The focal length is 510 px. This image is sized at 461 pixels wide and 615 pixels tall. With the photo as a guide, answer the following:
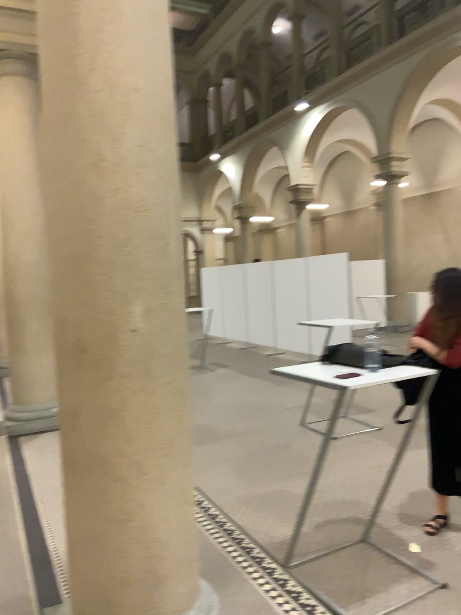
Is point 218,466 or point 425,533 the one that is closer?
point 425,533

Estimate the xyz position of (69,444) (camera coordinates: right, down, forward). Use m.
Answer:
(-0.59, 0.53, 1.89)

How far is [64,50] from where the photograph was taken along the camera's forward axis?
6.10 feet

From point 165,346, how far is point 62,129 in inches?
34.3

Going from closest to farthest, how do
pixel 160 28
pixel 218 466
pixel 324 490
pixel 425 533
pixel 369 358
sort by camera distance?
pixel 160 28
pixel 369 358
pixel 425 533
pixel 324 490
pixel 218 466

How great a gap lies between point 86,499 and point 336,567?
1544 mm

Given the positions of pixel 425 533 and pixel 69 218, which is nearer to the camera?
pixel 69 218

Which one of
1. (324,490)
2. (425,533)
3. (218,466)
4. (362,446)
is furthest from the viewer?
(362,446)

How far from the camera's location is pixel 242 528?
3.20 meters

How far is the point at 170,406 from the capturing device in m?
1.93

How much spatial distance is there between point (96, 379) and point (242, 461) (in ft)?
9.15

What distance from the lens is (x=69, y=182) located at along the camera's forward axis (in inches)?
73.3

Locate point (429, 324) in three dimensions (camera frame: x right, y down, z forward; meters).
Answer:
(1.18, 0.14, 3.02)

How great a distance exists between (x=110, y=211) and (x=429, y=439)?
2379 mm

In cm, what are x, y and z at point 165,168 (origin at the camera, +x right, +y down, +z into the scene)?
(-23, -48, 184)

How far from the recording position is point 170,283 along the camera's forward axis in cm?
188

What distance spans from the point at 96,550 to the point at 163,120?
1.61 metres

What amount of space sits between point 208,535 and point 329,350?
1.33 meters

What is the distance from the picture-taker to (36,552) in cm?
302

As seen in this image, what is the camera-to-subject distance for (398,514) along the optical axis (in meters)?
3.30

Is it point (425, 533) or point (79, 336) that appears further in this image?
point (425, 533)

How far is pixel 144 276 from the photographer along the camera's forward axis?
6.13 ft

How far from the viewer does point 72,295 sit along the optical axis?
1.88m
